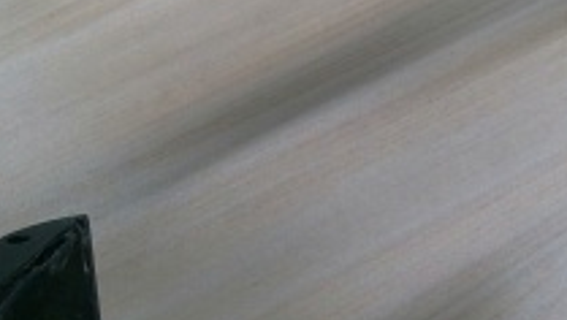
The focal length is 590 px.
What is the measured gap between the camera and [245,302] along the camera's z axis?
5.20 inches

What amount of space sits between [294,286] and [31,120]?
73 mm

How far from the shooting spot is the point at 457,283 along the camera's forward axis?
0.131 metres

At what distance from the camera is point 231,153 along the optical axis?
141 mm

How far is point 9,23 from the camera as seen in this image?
0.151 meters

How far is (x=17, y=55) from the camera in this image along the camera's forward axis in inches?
5.86

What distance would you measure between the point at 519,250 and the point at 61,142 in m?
0.110

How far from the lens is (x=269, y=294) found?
0.434ft

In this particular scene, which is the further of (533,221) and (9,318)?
(533,221)

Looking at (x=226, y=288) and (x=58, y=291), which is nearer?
(x=58, y=291)

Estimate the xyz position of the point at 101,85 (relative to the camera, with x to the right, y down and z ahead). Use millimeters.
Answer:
(-43, -17, 146)

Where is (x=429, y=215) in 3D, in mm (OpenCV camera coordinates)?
(34, 13, 135)

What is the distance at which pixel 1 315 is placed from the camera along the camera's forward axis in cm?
7.0

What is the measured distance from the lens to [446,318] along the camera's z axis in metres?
0.129

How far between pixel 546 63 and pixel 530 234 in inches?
1.69

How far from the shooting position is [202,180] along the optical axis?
0.139 m

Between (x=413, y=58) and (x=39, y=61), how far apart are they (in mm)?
90

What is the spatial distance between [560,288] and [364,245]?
0.046 m

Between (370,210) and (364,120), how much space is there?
0.022m

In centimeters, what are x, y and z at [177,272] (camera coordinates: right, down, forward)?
(-2.4, 2.6, 13.5)

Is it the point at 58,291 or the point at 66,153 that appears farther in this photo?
the point at 66,153
